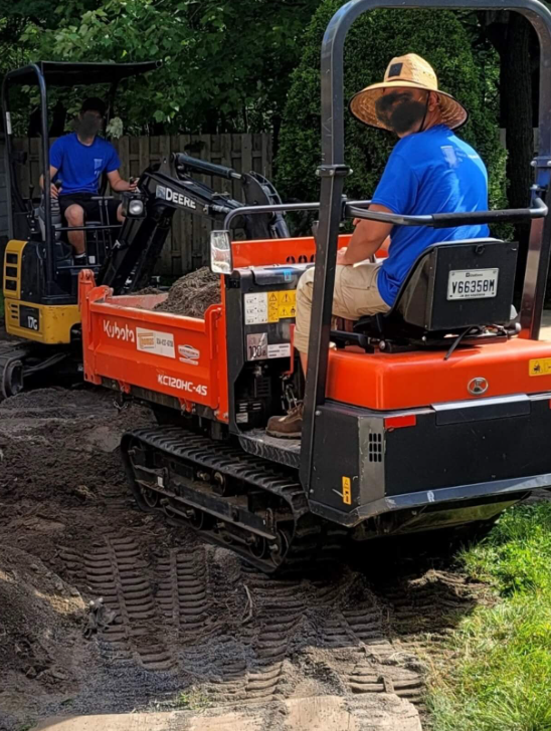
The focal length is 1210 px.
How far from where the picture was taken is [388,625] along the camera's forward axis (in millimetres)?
5429

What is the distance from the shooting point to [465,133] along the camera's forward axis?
12218 millimetres

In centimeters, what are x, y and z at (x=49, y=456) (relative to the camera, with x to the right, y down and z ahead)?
(-152, 61, 814)

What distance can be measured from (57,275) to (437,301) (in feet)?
19.9

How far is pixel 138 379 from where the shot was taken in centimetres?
722

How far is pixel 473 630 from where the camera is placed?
5.28 meters

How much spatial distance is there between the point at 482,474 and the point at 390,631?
819 millimetres

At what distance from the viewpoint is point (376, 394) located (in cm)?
506

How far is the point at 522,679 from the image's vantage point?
4667 mm

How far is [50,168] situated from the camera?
1062 cm

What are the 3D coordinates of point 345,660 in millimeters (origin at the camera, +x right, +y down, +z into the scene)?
(292, 1234, 5040)

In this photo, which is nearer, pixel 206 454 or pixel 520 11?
pixel 520 11

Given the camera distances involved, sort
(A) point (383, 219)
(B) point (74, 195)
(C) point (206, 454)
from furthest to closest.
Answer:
(B) point (74, 195) > (C) point (206, 454) > (A) point (383, 219)

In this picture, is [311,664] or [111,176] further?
[111,176]

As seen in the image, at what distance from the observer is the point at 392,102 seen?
17.5ft

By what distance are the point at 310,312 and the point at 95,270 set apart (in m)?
5.27

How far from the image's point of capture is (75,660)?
5.15 metres

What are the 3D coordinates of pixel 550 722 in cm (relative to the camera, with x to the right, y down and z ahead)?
(98, 128, 430)

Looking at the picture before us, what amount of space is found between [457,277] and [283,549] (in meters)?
1.71

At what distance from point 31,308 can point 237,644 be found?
593 centimetres

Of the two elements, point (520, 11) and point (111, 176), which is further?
point (111, 176)

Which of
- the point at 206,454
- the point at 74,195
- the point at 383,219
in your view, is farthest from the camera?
the point at 74,195

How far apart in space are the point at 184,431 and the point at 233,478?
869 millimetres
